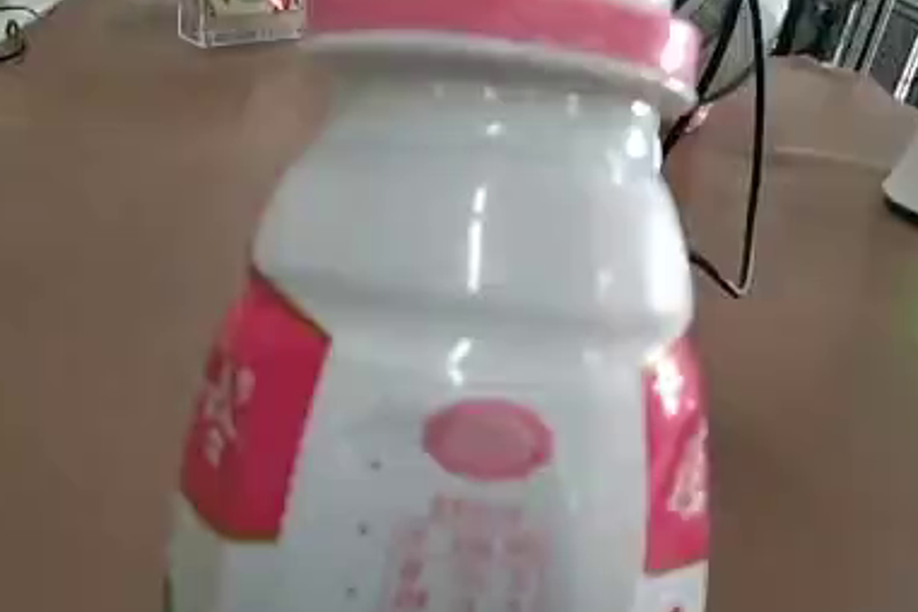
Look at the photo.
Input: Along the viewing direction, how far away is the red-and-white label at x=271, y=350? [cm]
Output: I'd estimate 8.8 cm.
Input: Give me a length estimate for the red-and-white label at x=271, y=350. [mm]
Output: Best guess, 23 mm.
